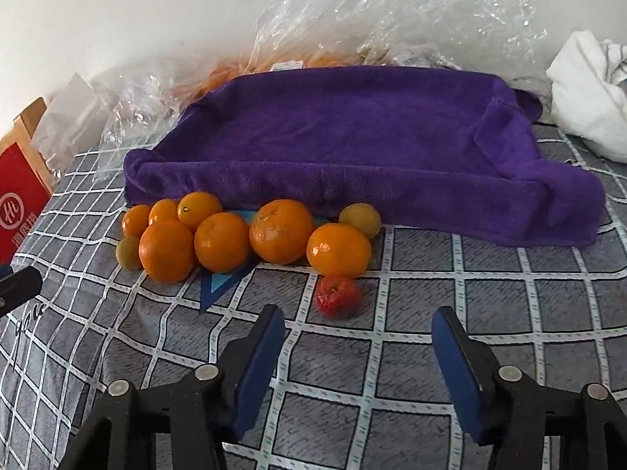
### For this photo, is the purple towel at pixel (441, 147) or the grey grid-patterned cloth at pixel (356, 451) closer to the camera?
The grey grid-patterned cloth is the nearer one.

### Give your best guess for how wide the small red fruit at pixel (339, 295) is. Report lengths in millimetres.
roughly 25 mm

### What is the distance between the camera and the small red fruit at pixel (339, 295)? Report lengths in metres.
Approximately 0.158 m.

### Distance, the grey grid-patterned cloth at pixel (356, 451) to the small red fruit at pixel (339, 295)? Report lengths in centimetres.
That's roughly 7.8 cm.

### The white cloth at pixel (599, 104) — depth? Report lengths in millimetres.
Maybe 213 mm.

